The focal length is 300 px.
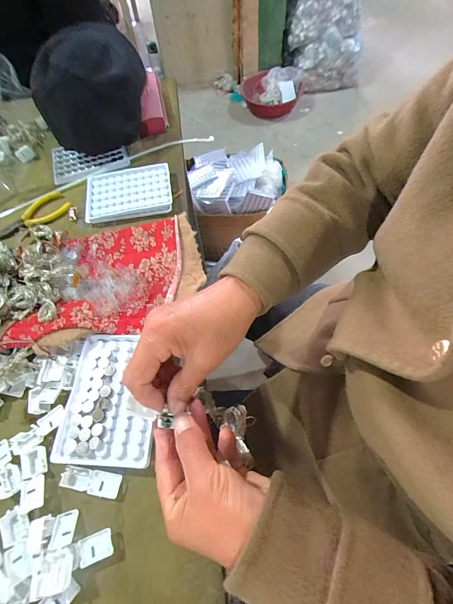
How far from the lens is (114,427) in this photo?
0.295 meters

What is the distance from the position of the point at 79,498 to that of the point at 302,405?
25.4 cm

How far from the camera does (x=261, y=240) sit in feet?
0.867

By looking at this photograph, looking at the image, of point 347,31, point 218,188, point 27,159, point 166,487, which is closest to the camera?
point 166,487

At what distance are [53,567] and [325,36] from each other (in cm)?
220.6

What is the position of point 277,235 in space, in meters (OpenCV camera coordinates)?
(0.044, -0.058, 0.260)

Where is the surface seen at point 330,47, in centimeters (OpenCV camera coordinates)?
(55.9, -136.8, 161.1)

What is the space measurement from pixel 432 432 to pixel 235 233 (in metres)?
0.940

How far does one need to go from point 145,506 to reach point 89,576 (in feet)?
0.205

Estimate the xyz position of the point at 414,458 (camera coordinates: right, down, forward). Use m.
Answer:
(0.105, 0.088, 0.168)

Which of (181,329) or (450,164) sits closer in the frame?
(450,164)

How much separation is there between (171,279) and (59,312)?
135 millimetres

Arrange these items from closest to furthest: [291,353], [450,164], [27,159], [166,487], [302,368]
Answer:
[450,164] → [166,487] → [302,368] → [291,353] → [27,159]

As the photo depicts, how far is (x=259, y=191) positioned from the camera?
38.03 inches

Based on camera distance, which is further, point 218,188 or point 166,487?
point 218,188

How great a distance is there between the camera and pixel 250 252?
0.867ft

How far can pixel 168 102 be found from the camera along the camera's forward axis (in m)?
0.578

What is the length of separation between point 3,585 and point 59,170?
1.728 feet

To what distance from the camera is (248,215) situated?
99.4 centimetres

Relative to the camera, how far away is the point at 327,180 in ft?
0.923

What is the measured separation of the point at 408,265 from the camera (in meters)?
0.192

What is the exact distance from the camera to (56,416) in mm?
308

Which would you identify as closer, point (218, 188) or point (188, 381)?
point (188, 381)
